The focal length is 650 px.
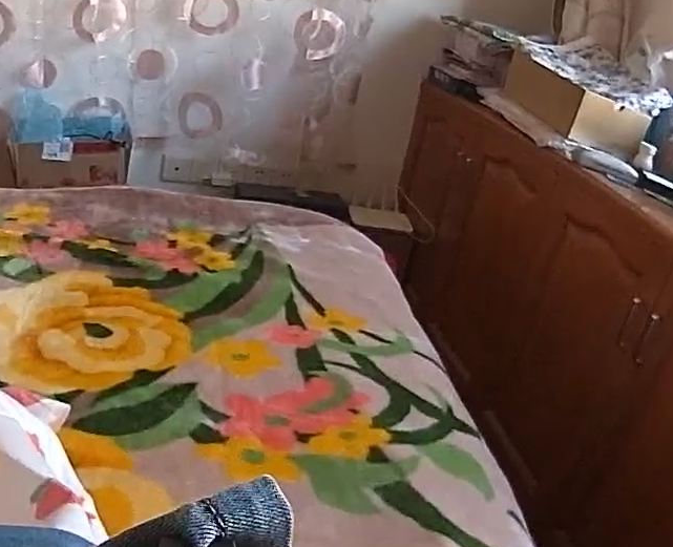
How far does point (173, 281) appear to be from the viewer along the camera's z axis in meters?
1.028

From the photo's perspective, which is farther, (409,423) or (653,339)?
(653,339)

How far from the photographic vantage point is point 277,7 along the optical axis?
1.781 metres

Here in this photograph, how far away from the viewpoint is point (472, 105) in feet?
5.755

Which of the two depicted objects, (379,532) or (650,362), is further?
(650,362)

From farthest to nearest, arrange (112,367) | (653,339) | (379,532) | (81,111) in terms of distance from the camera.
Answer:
(81,111) → (653,339) → (112,367) → (379,532)

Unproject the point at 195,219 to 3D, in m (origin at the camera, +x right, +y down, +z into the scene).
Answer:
(-0.262, -0.104, 1.255)

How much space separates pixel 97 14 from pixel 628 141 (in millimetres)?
1391

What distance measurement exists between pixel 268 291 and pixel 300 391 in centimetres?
26.6

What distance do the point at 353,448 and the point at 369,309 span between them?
1.247 feet

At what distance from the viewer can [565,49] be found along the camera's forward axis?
1.663m

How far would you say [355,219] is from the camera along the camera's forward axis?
6.447ft

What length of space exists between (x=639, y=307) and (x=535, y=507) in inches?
19.94

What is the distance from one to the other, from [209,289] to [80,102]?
1034mm

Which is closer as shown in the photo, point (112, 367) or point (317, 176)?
point (112, 367)

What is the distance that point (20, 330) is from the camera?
0.808 m

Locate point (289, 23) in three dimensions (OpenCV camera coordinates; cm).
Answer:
(-10.5, -70.9, 180.8)

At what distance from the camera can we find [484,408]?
5.291 feet

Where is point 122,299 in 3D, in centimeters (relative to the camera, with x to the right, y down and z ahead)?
(-30.7, 3.4, 93.6)

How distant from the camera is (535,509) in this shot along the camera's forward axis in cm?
138.1

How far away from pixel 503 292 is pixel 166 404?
104.7cm

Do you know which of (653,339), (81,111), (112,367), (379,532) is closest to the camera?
(379,532)

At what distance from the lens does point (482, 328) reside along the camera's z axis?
166.4cm
